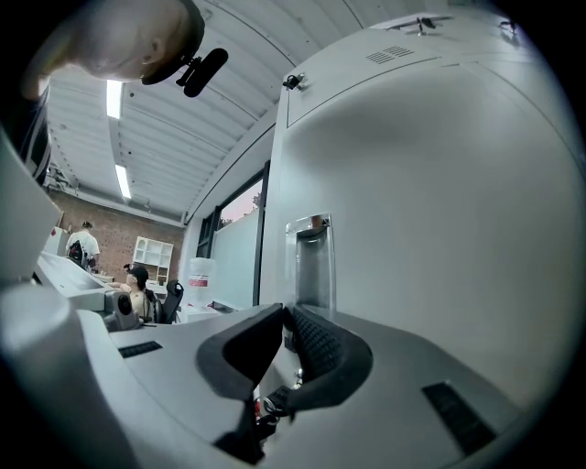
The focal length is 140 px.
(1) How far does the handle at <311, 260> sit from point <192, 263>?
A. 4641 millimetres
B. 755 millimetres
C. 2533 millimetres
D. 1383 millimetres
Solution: D
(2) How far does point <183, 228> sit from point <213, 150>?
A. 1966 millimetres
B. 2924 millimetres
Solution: B
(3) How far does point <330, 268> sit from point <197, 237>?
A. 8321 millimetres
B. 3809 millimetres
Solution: B
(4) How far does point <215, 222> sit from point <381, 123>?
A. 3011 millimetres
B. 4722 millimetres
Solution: A
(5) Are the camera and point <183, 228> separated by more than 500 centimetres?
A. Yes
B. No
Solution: B
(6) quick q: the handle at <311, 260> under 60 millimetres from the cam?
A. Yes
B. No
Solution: B
